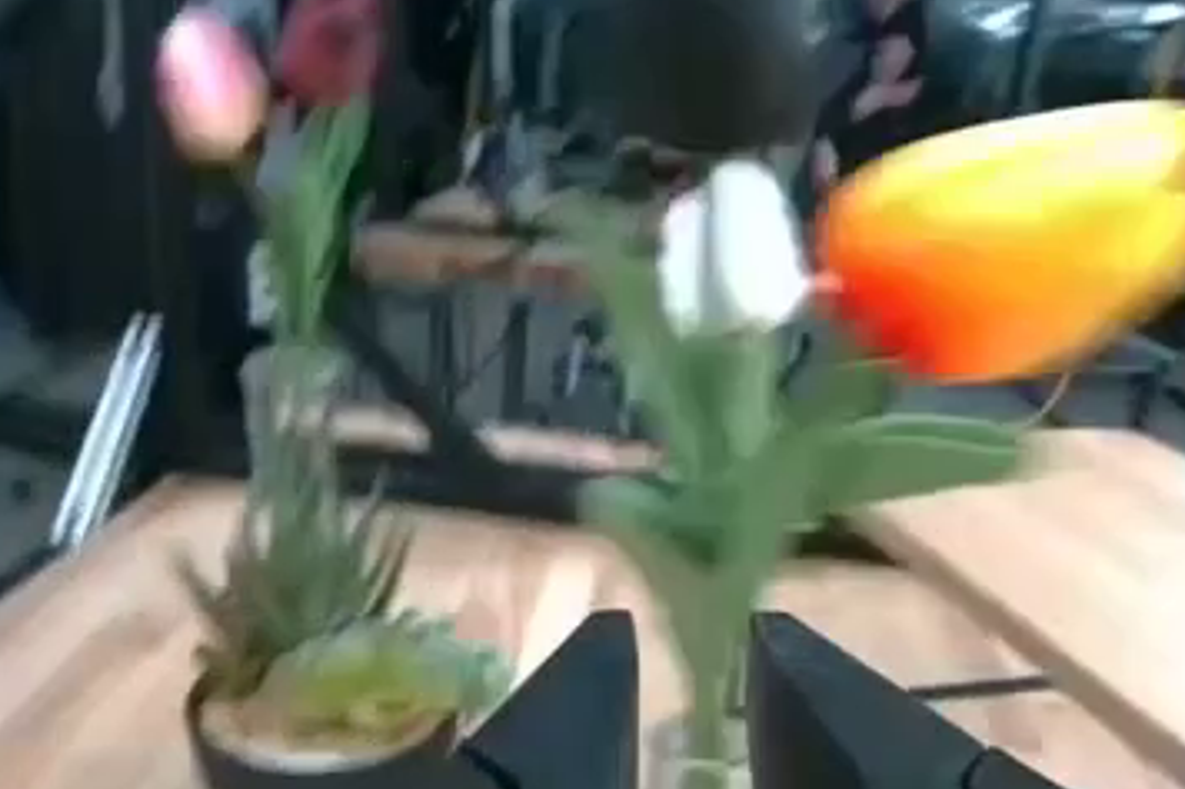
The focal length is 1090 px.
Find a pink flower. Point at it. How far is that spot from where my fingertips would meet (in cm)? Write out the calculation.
Where the fingertips would meet: at (715, 666), depth ≈ 10.9 cm
Pink flower: at (211, 81), depth ≈ 39.6 cm
Ahead = object depth - fingertip depth = 39.6 - 10.9 = 28.7 cm
Right of the fingertips ≈ -15.7 cm
Down from the fingertips ≈ -16.5 cm
Straight-line distance = sqrt(ahead^2 + right^2 + down^2) = sqrt(28.7^2 + (-15.7)^2 + (-16.5)^2) = 36.6 cm
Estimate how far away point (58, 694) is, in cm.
49.2
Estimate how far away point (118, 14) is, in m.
0.632
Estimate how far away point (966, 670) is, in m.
0.590
